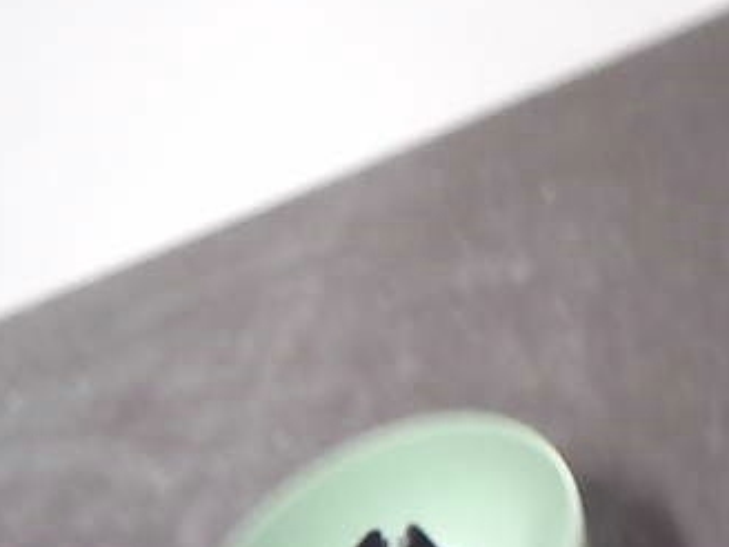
Tell me the distance from the viewpoint to point <545, 376>. Tell me briefly.
Answer: Approximately 44.9cm.
I'm trying to figure out if point <18, 250> or point <612, 501> is closer to the camera. Which? Answer in a sentence.
Answer: Point <612, 501> sits closer.
Relative to the camera, is point <196, 145> nearer than point <618, 245>? Reply YES or NO.
Answer: NO.
What's the range from the camera to point <225, 270>? Answer in a sentence.
Answer: It's roughly 78.8cm from the lens.
What depth would a depth sensor at the camera report for point <552, 132>? Tell me briefly.
Answer: 70.8cm, roughly.
In three-dimensional space, how far apart are point <552, 132> and point <612, 501>? Tell me briefly.
Answer: Straight line: 39.3cm.
Next, the distance between point <225, 270> and point <196, 145>. Tell me briefly.
Answer: Roughly 12.6cm.
